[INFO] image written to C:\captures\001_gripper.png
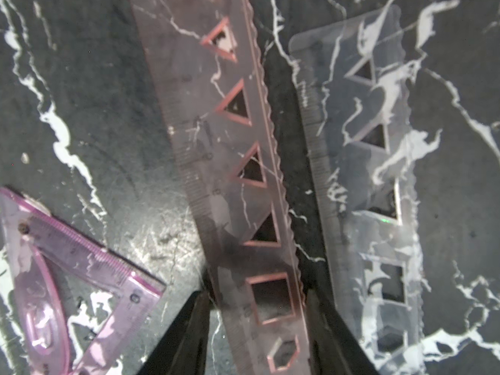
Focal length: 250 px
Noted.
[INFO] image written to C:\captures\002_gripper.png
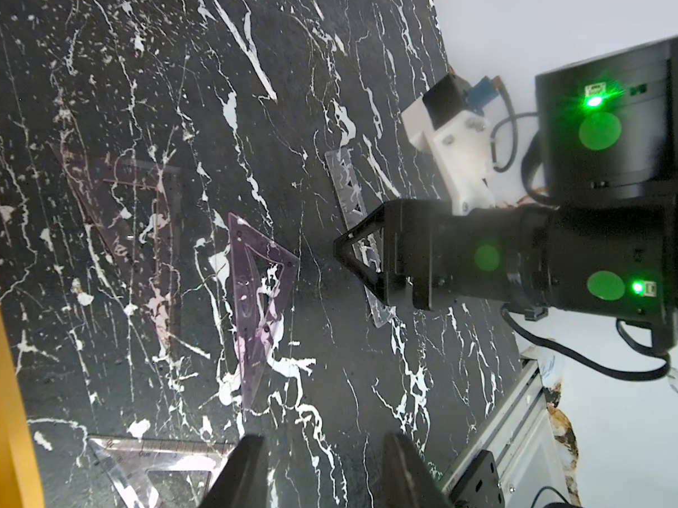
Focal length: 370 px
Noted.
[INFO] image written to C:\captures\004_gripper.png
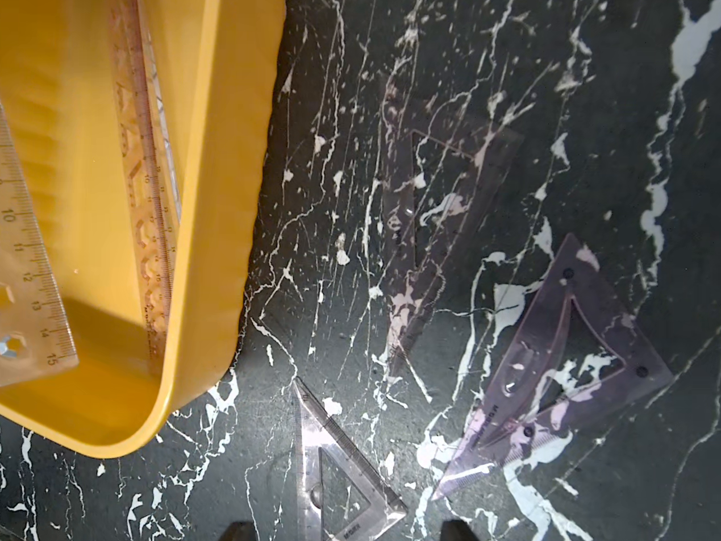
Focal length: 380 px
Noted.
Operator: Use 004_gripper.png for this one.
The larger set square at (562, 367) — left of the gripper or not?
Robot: No
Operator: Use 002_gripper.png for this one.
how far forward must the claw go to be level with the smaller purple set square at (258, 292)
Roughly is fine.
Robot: Approximately 164 mm
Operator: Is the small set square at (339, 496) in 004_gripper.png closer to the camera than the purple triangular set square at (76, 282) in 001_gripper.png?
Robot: No
